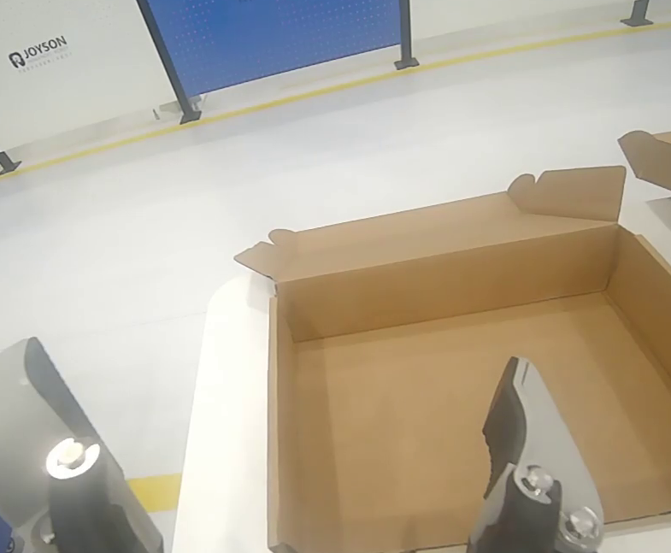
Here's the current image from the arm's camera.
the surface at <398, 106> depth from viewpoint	2.5 meters.
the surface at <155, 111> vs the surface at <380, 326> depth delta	2.6 meters.
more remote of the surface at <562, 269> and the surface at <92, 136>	The surface at <92, 136>.
